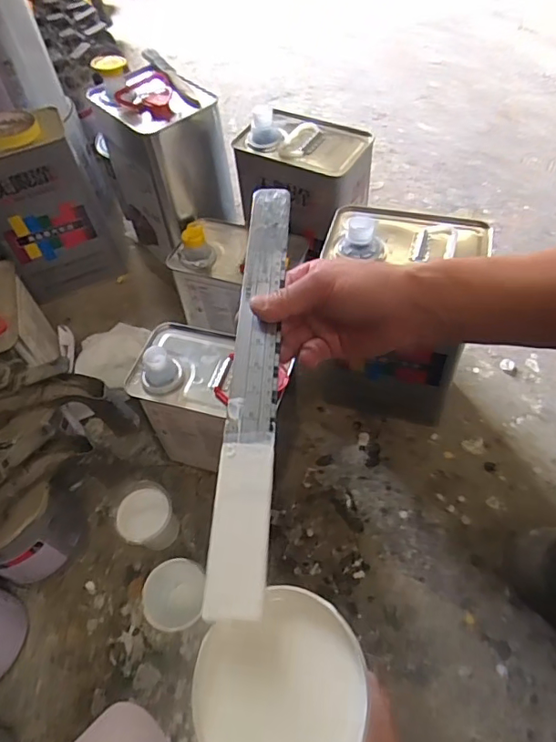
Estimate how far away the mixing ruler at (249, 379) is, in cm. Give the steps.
Endpoints: (271, 188), (233, 621)
Physical size ≈ 30.2 cm
Size in the image = √((271 - 233)² + (621 - 188)²) = 435 px
Focal length ≈ 520 px
Depth = focal length × physical size / size in the image = 520 × 30.2 / 435 = 36.1 cm
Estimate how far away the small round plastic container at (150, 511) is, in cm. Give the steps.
Endpoints: (147, 481), (148, 548)
Physical size ≈ 7.9 cm
Size in the image = √((148 - 147)² + (548 - 481)²) = 67 px
Depth = focal length × physical size / size in the image = 520 × 7.9 / 67 = 61.3 cm
